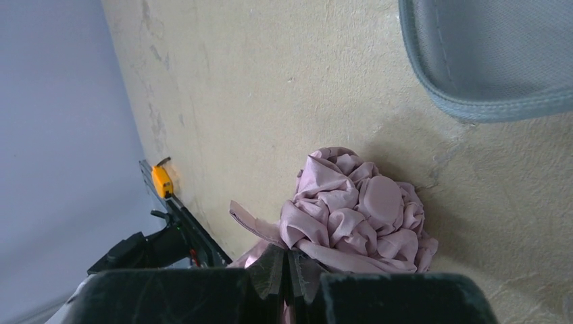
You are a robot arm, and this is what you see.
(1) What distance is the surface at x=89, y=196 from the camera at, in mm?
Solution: Close to 675 mm.
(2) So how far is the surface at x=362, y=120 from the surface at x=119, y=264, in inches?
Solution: Roughly 17 in.
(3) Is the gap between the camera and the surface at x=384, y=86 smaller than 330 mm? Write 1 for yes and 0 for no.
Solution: 1
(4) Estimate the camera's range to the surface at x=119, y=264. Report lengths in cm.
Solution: The surface at x=119, y=264 sits about 43 cm away.
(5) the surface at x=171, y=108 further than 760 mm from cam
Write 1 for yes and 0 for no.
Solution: 0
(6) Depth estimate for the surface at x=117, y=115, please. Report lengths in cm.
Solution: 65 cm or so.
